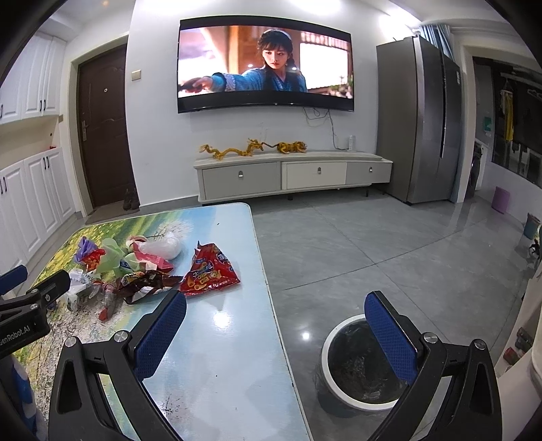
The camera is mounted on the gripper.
The distance from the camera to the spot at (156, 226) is 44.4 centimeters.
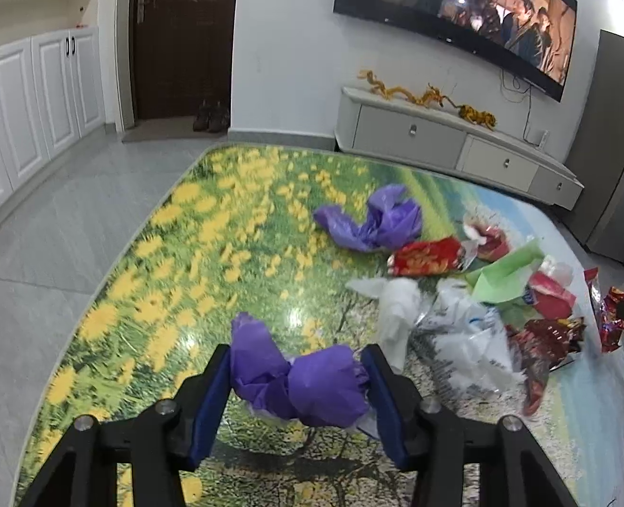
The distance from the camera to the spot at (59, 299) is 68.7 centimeters.
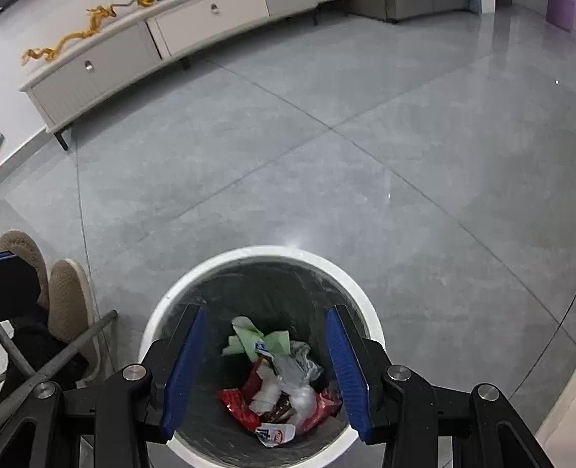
The distance from the camera to the spot at (459, 117) is 84.0 centimeters.
